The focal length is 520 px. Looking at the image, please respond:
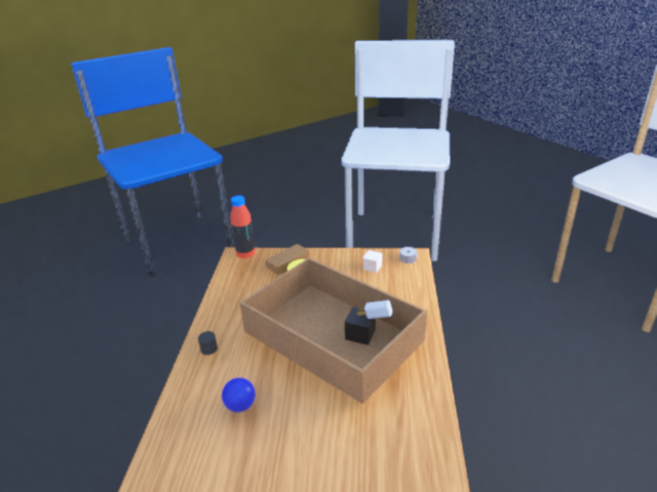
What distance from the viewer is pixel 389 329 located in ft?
3.432

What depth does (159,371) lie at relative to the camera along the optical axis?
1820 millimetres

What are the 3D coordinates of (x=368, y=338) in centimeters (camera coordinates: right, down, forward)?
(7.5, 17.7, 99.9)

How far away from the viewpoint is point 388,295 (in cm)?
102.4

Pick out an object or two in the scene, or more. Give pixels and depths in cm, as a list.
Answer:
- ball (238,395): 85.7 cm
- block (372,261): 120.8 cm
- box (285,258): 124.2 cm
- cube (358,327): 99.3 cm

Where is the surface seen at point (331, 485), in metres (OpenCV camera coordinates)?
(0.004, 0.351, 0.768)

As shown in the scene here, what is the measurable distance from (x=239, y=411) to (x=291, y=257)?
0.453m

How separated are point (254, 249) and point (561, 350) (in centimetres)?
118.5

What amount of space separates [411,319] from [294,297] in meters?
0.272

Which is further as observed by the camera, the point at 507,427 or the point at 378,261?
the point at 507,427

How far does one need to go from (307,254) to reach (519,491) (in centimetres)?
85.4

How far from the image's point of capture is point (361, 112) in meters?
2.425

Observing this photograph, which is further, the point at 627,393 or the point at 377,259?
the point at 627,393

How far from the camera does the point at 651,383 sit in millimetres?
1689

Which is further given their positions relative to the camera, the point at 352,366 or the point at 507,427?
the point at 507,427

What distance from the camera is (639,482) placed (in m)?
1.404

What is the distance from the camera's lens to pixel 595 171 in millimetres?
1979

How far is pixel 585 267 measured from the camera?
7.372 feet
